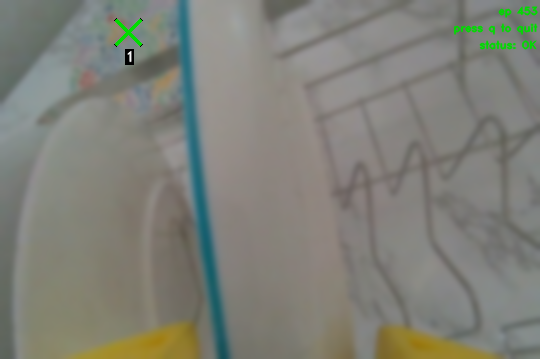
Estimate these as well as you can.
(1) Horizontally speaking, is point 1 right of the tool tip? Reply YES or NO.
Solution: NO
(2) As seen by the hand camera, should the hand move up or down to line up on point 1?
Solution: Up
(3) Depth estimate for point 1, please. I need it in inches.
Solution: 16.6in
